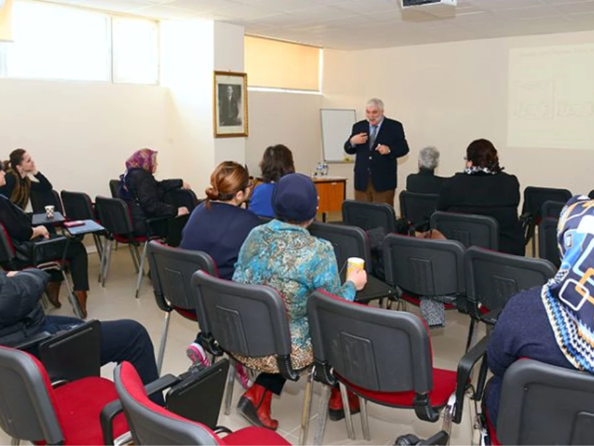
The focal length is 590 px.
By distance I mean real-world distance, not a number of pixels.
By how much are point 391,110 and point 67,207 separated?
17.5ft

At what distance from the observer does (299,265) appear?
2.44 m

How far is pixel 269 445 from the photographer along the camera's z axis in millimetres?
1866

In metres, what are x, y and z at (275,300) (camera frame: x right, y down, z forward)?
(-0.08, 0.31, 2.33)

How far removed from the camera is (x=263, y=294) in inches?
91.9

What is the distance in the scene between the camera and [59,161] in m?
6.54

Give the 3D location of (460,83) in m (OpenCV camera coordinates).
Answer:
(2.31, -1.97, 8.40)

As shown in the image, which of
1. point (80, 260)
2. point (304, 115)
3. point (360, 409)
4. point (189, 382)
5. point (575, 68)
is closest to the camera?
point (189, 382)

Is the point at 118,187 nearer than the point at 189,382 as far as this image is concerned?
No

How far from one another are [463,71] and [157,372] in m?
6.86

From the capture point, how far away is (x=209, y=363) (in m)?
3.20

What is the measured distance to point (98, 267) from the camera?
242 inches

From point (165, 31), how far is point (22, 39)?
182 cm

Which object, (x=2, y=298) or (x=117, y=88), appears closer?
(x=2, y=298)

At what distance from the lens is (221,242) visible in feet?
10.2

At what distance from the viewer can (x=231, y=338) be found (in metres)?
2.55

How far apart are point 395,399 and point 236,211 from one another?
137 centimetres

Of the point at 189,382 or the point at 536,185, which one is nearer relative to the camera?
the point at 189,382

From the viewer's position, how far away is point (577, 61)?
7.34 meters

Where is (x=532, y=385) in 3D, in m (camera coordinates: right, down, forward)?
(0.65, 0.45, 1.65)

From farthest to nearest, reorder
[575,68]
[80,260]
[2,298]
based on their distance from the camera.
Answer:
[575,68], [80,260], [2,298]

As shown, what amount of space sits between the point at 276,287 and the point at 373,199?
436cm

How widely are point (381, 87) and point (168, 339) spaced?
6341mm
